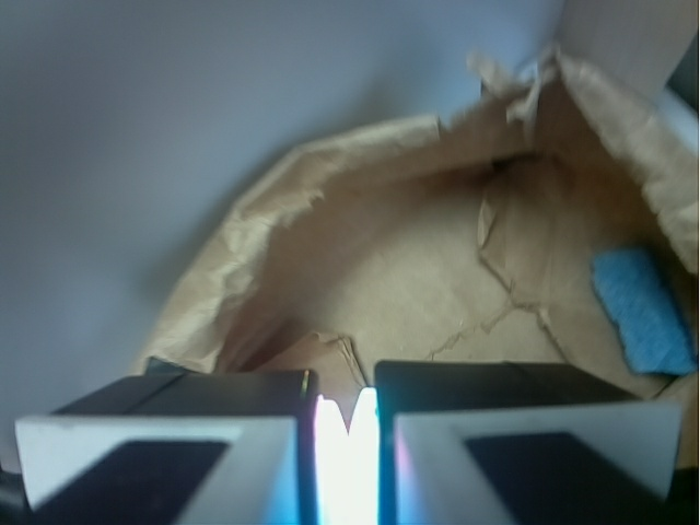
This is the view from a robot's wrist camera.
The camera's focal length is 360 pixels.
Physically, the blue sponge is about 73 mm in length.
